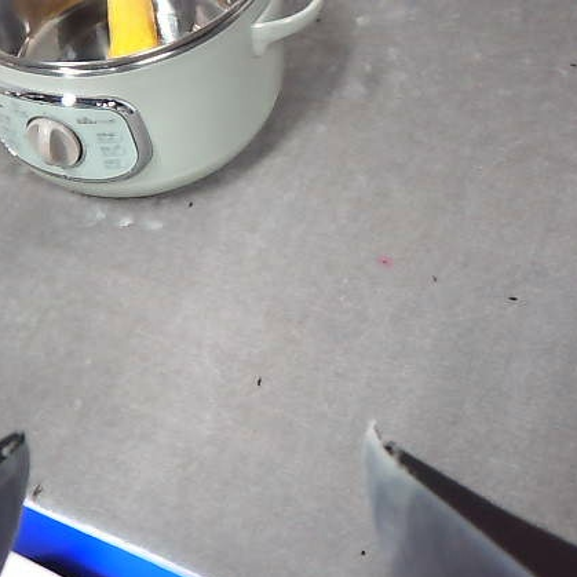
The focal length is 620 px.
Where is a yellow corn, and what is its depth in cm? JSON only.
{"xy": [142, 35], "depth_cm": 50.0}
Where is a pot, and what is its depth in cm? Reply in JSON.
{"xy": [145, 123], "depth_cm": 41.2}
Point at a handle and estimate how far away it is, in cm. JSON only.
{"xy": [270, 30], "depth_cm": 40.9}
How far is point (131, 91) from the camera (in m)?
0.390
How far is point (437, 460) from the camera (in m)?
0.382
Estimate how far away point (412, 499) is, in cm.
10.9
